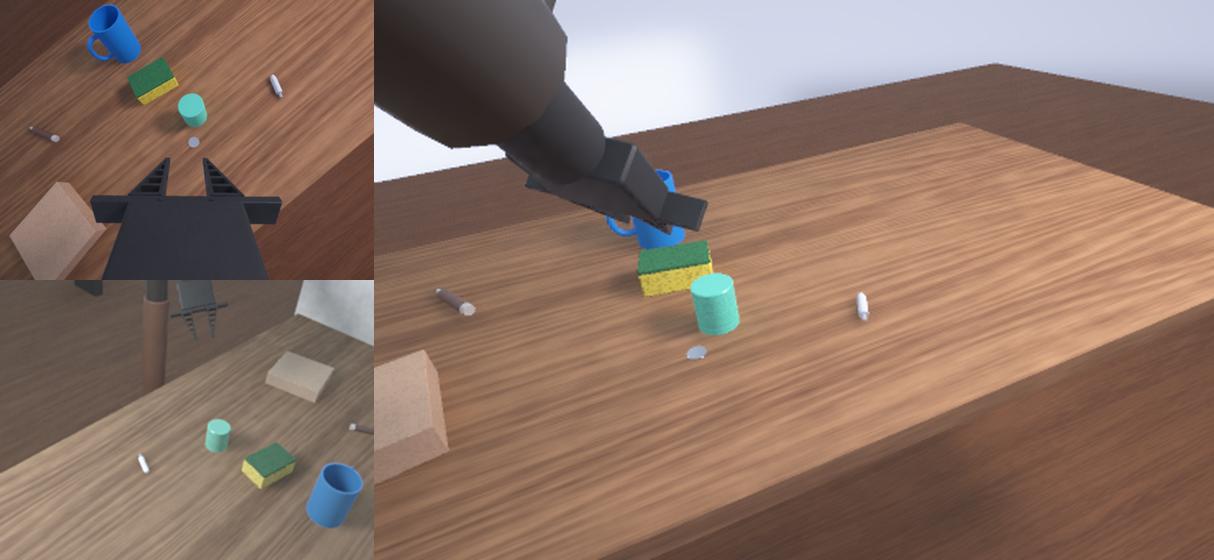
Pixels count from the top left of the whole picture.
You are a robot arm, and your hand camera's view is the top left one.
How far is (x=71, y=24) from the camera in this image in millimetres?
1972

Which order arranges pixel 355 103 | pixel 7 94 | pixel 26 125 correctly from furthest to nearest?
pixel 7 94 → pixel 26 125 → pixel 355 103

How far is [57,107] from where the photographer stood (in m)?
0.506

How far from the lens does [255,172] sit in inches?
14.08

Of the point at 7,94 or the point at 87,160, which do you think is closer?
the point at 87,160

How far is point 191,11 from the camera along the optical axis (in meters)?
0.495

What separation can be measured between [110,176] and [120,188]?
0.114 ft

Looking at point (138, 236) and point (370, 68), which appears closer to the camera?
point (138, 236)

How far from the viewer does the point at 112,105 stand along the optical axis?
0.469m

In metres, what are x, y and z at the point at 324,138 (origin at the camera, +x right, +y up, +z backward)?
(0.248, 0.002, -0.347)

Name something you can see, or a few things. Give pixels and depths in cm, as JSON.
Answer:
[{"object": "coin", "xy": [193, 142], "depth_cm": 39.7}, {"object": "box", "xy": [57, 233], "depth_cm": 37.3}, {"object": "mug", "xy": [114, 35], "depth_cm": 41.5}, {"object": "cylinder", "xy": [193, 109], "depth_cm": 35.7}, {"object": "marker", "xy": [45, 133], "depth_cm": 47.0}, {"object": "plug", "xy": [276, 85], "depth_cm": 38.2}]

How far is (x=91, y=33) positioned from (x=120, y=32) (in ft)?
0.660

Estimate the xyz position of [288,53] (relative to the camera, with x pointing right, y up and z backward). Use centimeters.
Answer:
(21.4, 18.2, -40.6)

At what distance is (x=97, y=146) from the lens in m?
0.447

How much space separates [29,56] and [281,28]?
8.121 ft

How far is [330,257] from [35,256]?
4.235ft

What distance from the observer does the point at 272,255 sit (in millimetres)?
1074

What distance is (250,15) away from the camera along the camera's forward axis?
0.452 meters
